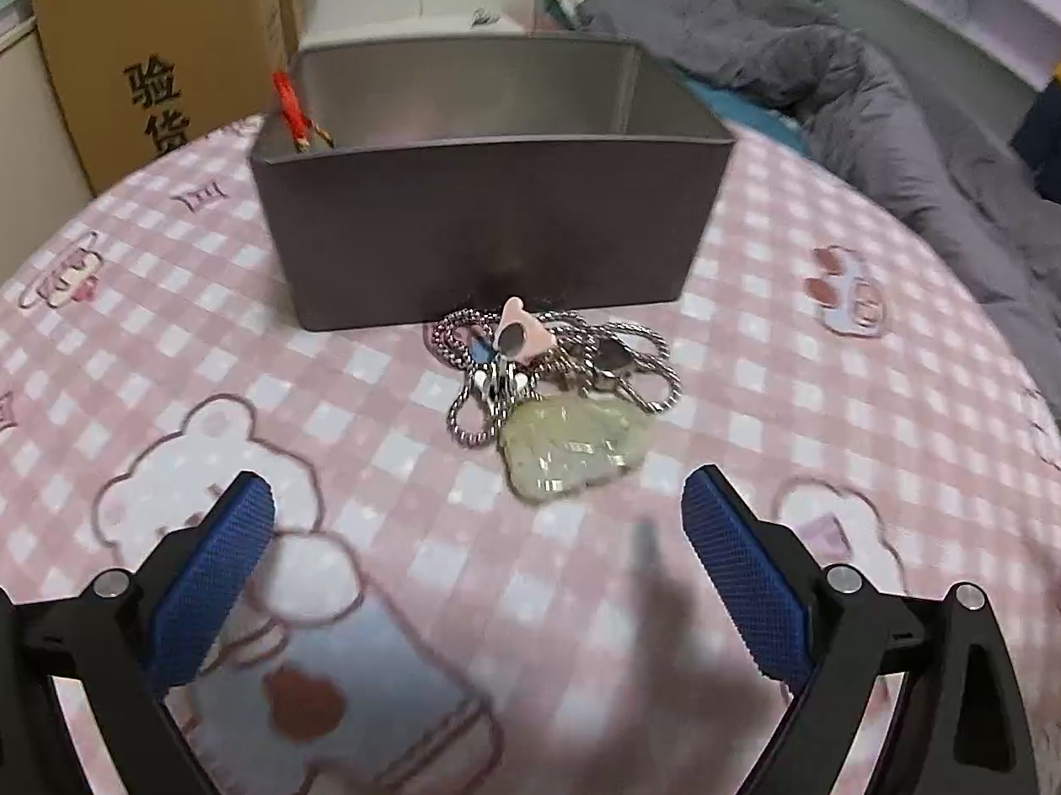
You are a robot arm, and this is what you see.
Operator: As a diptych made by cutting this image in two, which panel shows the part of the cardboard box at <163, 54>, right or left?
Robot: left
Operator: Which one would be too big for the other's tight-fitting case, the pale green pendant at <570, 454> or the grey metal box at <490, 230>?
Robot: the grey metal box
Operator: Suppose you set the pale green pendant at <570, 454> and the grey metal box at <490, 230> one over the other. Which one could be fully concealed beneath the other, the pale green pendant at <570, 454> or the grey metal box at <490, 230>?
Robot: the pale green pendant
